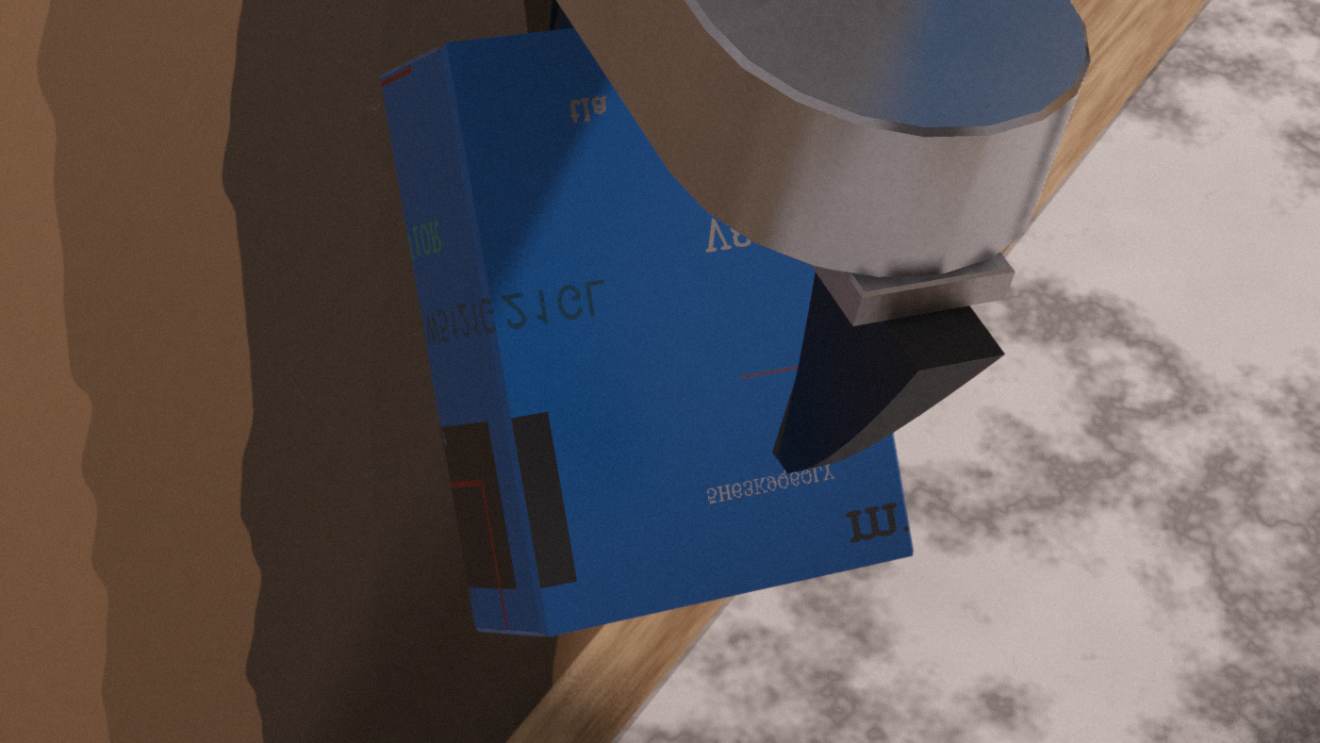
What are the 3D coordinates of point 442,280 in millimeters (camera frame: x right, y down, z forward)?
(-34, -14, 416)

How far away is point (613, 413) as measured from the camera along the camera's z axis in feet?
1.344

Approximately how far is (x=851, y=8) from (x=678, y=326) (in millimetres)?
84

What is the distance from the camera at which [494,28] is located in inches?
50.24

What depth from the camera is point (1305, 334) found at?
78.6 centimetres

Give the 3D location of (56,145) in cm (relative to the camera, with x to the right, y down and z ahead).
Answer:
(-22.5, -8.4, 99.1)

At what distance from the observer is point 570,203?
409 millimetres

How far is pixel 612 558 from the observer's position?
408mm

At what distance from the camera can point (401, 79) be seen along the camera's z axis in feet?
1.374

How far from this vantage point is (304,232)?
1.198 m

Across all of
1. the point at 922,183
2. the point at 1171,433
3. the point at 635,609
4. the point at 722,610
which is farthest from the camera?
the point at 1171,433

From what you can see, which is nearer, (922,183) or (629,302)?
(922,183)

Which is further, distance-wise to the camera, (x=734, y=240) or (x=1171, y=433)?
(x=1171, y=433)

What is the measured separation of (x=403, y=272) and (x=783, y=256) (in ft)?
2.948

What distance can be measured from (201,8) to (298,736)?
0.546m

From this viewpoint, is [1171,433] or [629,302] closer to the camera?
[629,302]

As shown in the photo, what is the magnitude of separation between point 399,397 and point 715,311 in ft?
3.174

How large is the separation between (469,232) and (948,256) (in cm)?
8.8

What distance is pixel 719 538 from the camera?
1.365 ft

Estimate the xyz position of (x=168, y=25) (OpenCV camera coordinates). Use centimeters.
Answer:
(-18.9, -13.3, 102.2)

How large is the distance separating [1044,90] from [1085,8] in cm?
210.6

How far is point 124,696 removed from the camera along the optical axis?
49.24 inches

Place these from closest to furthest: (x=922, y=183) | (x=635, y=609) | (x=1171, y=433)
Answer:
1. (x=922, y=183)
2. (x=635, y=609)
3. (x=1171, y=433)
